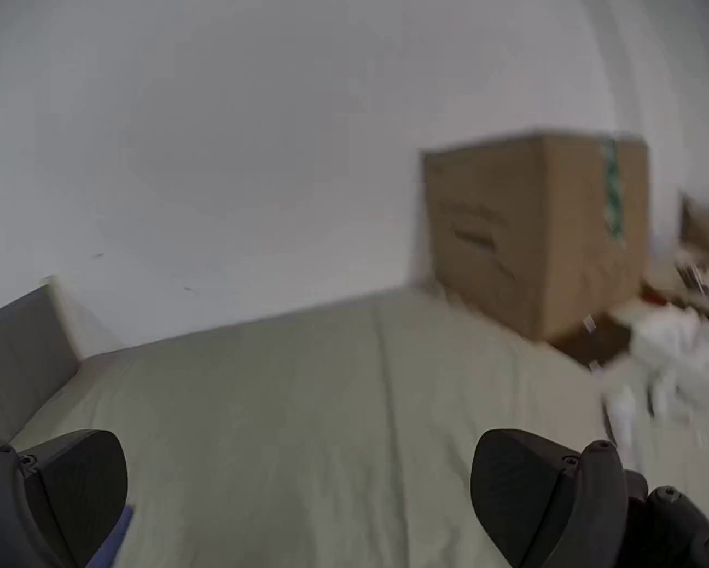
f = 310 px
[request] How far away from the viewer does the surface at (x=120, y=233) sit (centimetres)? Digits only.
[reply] 87.3
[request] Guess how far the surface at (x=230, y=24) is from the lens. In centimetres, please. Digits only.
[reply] 76.8
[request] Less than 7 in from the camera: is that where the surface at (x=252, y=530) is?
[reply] No.
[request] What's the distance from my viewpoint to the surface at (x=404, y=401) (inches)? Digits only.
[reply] 21.4
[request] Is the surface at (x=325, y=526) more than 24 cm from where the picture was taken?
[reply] Yes.
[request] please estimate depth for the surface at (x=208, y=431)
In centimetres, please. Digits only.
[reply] 54.0
